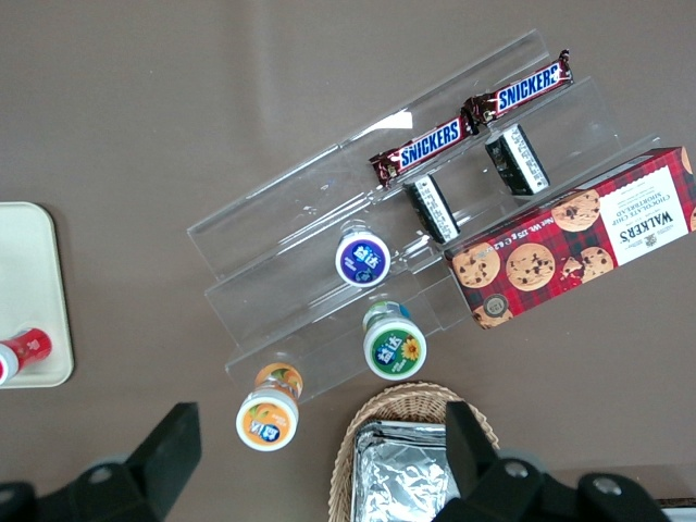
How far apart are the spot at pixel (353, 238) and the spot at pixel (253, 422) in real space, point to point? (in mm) 189 millimetres
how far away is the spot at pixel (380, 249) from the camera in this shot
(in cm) 38.0 centimetres
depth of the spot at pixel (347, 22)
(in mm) 535 millimetres
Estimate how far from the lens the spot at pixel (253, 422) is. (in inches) 15.4 inches
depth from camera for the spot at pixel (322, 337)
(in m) 0.556 metres
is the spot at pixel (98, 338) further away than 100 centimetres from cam no
